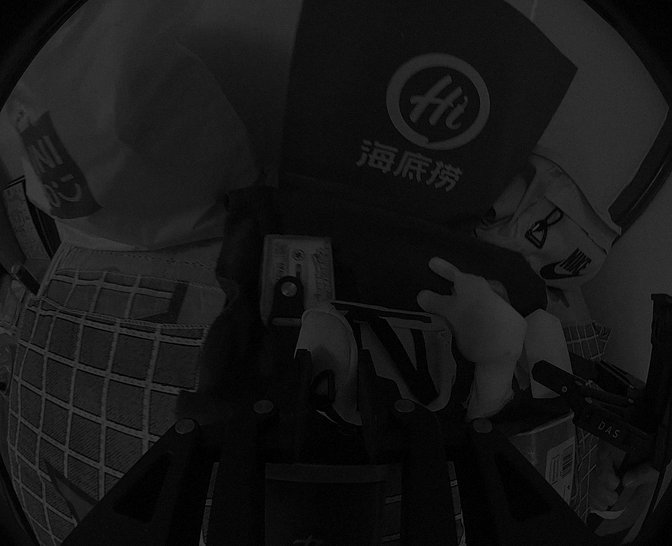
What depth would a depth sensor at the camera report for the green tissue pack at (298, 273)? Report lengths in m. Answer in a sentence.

In this image, the depth of the green tissue pack at (298, 273) is roughly 0.190 m.

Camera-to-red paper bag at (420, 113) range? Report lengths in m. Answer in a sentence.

The range from the camera to the red paper bag at (420, 113) is 0.154 m.

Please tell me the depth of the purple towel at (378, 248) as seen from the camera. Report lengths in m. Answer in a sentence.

Along the camera's viewing axis, the purple towel at (378, 248) is 0.246 m out.

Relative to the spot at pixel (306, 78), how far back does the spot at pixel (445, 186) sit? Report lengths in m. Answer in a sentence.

With the spot at pixel (306, 78) set to zero depth, the spot at pixel (445, 186) sits at 0.077 m.

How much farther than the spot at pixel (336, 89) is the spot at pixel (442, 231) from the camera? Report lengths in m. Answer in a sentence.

Compared with the spot at pixel (336, 89), the spot at pixel (442, 231) is farther from the lens by 0.106 m.

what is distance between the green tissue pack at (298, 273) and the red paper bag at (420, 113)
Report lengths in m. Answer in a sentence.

The Euclidean distance from the green tissue pack at (298, 273) to the red paper bag at (420, 113) measures 0.157 m.

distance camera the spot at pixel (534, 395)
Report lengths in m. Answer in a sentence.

The spot at pixel (534, 395) appears at a camera distance of 0.172 m.

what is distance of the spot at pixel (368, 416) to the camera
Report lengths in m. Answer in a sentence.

The spot at pixel (368, 416) lies at roughly 0.082 m from the camera.

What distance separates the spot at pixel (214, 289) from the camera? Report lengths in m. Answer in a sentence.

The depth of the spot at pixel (214, 289) is 0.199 m.

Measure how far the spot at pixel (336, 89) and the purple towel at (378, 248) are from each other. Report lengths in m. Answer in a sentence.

The estimated distance from the purple towel at (378, 248) to the spot at pixel (336, 89) is 0.152 m.

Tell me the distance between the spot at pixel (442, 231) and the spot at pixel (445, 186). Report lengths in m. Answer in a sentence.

The distance separating the spot at pixel (442, 231) and the spot at pixel (445, 186) is roughly 0.052 m.

